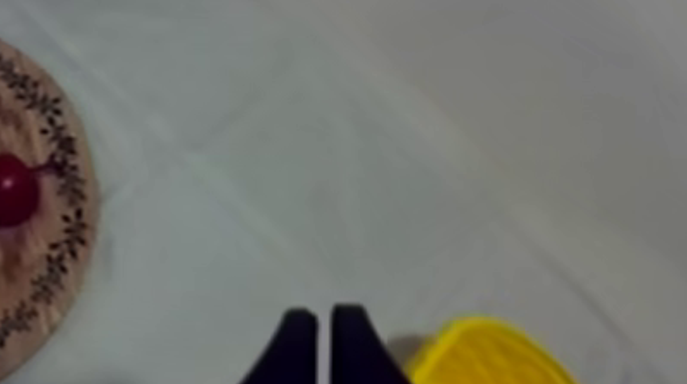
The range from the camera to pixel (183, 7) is 0.583 m.
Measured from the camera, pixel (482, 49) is 0.580 m away.
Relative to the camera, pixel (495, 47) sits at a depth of 0.573 m.
